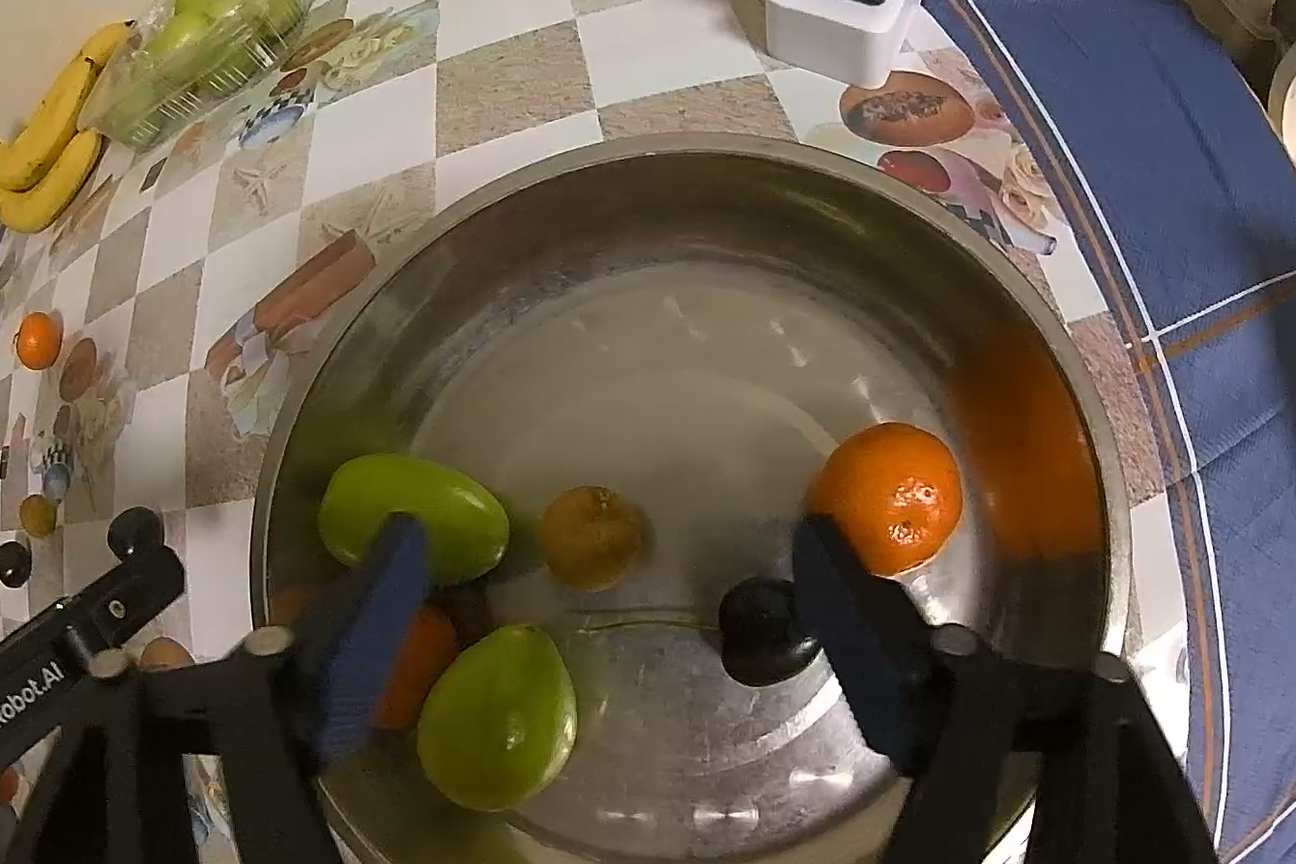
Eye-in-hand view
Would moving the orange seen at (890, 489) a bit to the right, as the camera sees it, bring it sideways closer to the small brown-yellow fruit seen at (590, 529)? No.
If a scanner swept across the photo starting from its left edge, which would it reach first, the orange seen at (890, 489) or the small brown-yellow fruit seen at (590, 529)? The small brown-yellow fruit.
